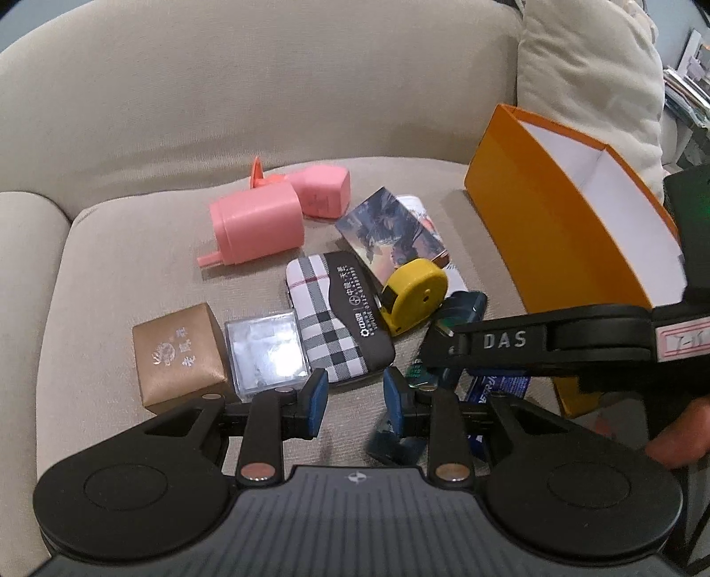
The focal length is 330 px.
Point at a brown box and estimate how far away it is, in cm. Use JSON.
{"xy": [181, 349], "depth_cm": 17.6}
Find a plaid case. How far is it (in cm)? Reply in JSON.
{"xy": [331, 347], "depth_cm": 21.0}
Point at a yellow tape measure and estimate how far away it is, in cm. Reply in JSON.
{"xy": [415, 289], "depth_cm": 21.1}
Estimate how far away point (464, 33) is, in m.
0.355
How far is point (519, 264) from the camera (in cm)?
28.2
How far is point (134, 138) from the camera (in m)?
0.308
